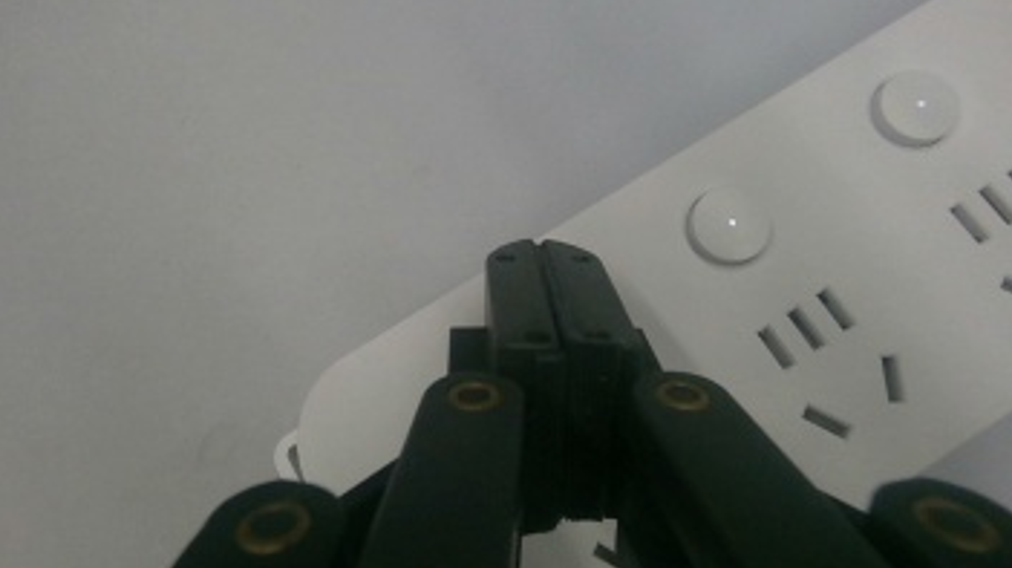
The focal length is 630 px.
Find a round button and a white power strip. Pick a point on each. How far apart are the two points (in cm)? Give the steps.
Round button: pixel (728, 220), depth ≈ 11.3 cm
White power strip: pixel (840, 252), depth ≈ 11.1 cm
Offset in the image plane ≈ 2.0 cm
Depth offset = 11.3 − 11.1 = 0.2 cm
Straight-line distance = √(offset in the image plane² + depth offset²) = √(2.0² + 0.2²) = 2.0 cm
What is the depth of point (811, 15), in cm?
15.7
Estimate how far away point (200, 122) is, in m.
0.161
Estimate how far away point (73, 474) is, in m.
0.141
